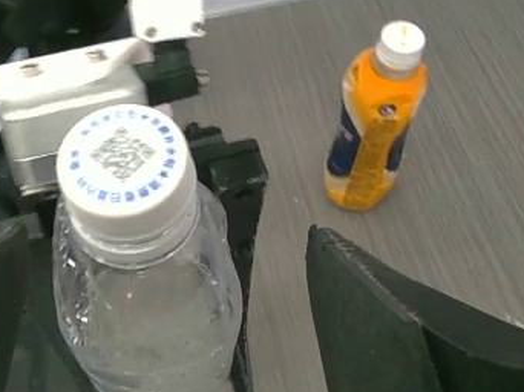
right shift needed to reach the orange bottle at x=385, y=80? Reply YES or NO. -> YES
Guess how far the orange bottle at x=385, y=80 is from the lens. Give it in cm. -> 43.1 cm
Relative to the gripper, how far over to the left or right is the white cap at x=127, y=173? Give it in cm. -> Left by 0.7 cm
